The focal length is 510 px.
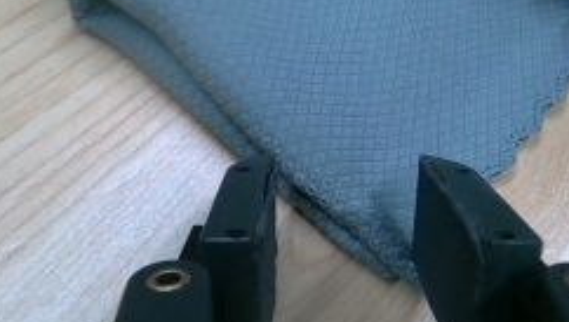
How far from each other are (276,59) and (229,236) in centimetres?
6.9

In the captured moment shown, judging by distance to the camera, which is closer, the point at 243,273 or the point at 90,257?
the point at 243,273

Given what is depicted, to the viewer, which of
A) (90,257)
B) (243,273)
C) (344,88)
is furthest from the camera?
(344,88)

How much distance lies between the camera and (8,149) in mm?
119

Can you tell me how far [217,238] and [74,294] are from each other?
50 millimetres

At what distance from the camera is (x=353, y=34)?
0.14 meters

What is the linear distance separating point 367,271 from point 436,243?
29 millimetres

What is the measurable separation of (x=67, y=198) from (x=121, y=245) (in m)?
0.02

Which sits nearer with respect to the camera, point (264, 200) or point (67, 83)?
point (264, 200)

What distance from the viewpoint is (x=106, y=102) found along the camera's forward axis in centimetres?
12.7

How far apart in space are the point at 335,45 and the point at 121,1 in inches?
2.18

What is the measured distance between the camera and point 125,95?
128 millimetres

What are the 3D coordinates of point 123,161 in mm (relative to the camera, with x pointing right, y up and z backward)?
(-37, 0, -119)

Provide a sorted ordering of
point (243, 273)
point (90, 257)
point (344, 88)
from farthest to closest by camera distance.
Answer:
1. point (344, 88)
2. point (90, 257)
3. point (243, 273)

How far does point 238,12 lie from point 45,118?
5.4cm

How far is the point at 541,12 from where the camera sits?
0.15m

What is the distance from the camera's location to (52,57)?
0.435ft

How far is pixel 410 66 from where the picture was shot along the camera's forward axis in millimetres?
135

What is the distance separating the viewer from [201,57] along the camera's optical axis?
0.12 m

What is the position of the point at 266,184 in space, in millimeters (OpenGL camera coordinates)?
(-3, -4, -88)

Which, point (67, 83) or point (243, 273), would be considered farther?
point (67, 83)

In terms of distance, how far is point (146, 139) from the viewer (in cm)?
12.2

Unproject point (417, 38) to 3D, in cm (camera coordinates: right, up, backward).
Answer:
(3.6, 3.3, -13.9)
